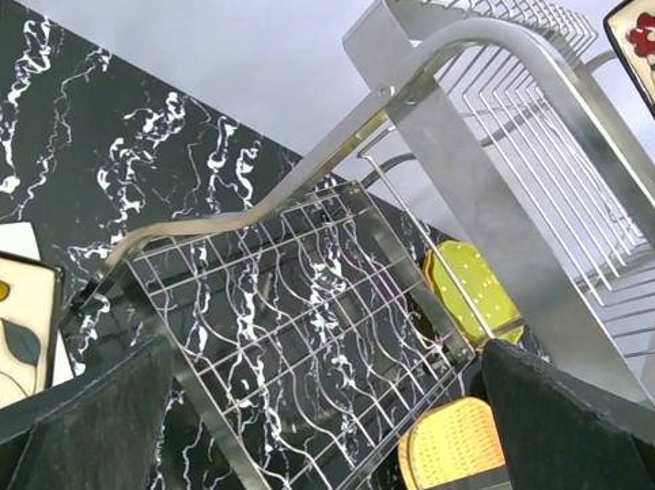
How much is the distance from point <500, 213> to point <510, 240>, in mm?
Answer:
13mm.
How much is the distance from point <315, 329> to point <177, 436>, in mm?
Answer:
222mm.
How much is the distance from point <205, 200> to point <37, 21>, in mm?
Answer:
271mm.
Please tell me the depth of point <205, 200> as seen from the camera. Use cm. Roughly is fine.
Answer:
63cm.
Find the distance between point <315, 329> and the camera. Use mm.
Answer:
637mm.
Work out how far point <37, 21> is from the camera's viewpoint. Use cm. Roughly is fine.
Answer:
61cm.
